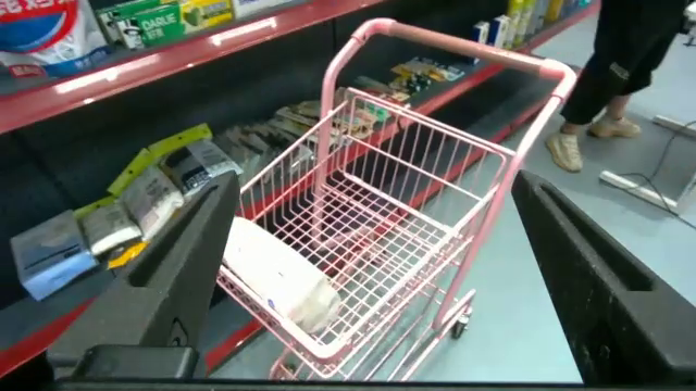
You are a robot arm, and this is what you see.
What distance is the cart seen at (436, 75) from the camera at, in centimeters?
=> Its depth is about 131.5 cm.
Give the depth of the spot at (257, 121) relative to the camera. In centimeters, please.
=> Somewhere near 112.0 cm.
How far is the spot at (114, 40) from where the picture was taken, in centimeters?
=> Looks like 56.8 cm.
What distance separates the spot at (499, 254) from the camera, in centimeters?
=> 136.5 cm.
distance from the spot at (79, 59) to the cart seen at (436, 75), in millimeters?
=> It comes to 1098 mm.
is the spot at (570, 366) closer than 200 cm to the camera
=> yes
